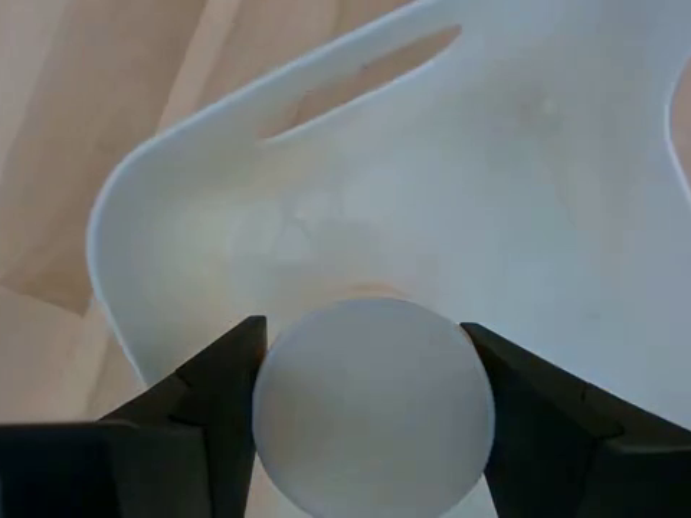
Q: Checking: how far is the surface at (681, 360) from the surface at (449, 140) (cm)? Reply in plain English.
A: That's roughly 10.3 cm.
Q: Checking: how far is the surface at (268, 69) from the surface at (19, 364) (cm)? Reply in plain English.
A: That's roughly 14.4 cm.
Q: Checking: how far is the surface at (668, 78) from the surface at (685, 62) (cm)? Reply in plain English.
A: That's roughly 1.0 cm.
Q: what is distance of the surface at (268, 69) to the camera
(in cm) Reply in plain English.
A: 16.8 cm.
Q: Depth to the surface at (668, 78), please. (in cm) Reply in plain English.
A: Close to 17.4 cm.
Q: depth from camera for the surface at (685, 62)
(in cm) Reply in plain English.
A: I'd say 17.6 cm.
